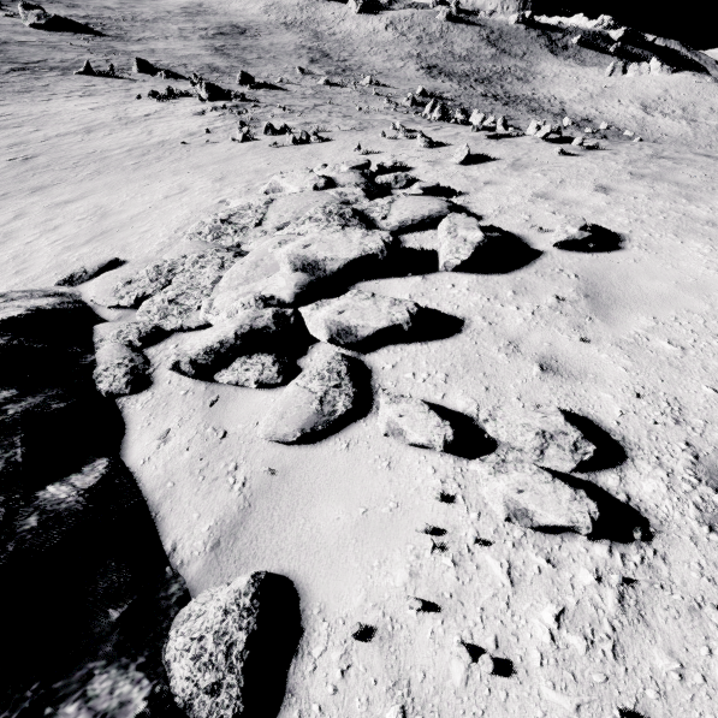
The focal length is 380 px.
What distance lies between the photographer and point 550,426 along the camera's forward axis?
2.64 metres

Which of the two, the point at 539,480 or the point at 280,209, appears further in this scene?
the point at 280,209

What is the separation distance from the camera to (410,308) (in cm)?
388

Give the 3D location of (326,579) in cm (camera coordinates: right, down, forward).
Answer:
(-20, 135, 240)

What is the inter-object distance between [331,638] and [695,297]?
454cm

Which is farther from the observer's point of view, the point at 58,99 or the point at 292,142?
the point at 58,99

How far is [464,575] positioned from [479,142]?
1207cm

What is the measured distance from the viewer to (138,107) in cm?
2400

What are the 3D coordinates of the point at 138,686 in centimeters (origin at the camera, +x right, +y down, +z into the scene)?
(-110, 163, 199)

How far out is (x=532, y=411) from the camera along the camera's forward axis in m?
2.78

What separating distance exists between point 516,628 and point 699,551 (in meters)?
1.11

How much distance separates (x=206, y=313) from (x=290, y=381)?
5.54 ft

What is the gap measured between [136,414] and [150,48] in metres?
69.1

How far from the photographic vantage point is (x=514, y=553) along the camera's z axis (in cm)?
228

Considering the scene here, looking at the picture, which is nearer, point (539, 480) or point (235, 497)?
point (539, 480)

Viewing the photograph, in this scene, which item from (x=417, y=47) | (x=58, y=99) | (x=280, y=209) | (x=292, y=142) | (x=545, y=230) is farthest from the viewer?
(x=417, y=47)

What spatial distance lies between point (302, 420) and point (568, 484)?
1.98 meters

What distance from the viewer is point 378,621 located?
2178mm

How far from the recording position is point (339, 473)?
294 centimetres

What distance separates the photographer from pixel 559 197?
6542 millimetres

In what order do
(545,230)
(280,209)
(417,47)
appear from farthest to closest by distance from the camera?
(417,47) → (280,209) → (545,230)

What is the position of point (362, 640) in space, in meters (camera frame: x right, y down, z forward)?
(0.02, 1.53, 2.13)

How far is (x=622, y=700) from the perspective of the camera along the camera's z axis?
175 centimetres
